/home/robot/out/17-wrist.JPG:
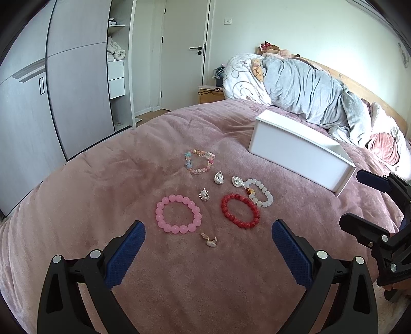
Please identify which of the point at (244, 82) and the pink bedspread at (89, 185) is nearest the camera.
pink bedspread at (89, 185)
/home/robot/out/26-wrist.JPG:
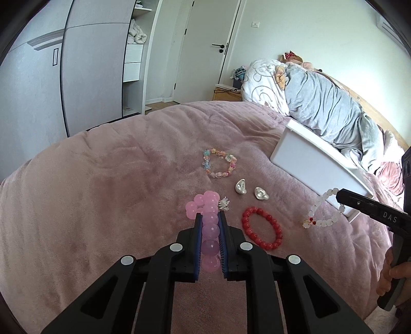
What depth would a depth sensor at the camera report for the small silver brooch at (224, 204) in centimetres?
22.2
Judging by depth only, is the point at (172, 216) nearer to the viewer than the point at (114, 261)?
no
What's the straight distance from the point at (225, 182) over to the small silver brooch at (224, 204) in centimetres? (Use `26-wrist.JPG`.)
5.4
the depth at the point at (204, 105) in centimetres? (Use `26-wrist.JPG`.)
45.4
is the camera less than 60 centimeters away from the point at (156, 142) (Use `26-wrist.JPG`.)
yes
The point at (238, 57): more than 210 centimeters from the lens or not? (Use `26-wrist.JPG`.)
no
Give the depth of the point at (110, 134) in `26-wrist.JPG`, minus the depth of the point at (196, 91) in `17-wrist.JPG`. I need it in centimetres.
-161.4
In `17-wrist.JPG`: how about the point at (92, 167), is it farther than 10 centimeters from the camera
yes
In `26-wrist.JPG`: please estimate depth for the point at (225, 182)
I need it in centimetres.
26.6
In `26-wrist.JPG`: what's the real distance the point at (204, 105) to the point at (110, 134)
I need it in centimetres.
30.2
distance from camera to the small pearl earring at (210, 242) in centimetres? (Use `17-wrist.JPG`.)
20.3
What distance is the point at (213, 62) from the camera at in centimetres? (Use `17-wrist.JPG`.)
153.9
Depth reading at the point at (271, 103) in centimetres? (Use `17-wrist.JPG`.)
93.9
